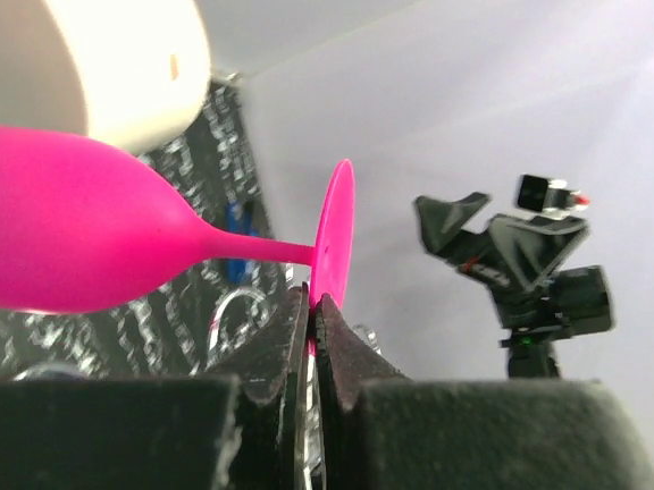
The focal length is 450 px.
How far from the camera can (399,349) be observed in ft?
3.058

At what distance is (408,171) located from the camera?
0.875m

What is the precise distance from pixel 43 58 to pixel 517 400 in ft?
1.210

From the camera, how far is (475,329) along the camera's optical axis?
0.860m

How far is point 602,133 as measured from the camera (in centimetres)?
72.4

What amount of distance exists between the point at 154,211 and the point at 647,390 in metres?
0.877

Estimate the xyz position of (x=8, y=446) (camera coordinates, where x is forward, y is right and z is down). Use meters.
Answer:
(0.030, -0.022, 0.014)

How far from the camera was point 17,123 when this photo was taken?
33.4 centimetres

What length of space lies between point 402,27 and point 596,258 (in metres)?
0.549

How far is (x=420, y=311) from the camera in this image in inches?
35.50

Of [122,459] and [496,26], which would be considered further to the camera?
[496,26]

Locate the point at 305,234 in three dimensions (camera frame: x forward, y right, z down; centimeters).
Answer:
(97.2, -4.6, -2.4)

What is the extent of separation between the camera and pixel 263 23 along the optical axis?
0.792m

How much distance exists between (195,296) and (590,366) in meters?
0.680

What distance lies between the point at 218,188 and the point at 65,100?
505mm

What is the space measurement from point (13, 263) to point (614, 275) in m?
0.833

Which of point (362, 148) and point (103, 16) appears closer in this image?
point (103, 16)

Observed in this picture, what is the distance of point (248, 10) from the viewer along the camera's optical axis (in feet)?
2.418

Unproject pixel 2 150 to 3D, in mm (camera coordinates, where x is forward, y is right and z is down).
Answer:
(158, -119, -35)

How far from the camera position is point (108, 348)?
538mm

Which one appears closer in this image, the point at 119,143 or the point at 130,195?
the point at 130,195

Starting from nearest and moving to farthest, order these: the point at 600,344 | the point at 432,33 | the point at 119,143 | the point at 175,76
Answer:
the point at 119,143, the point at 175,76, the point at 600,344, the point at 432,33

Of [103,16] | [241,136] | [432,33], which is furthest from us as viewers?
[241,136]
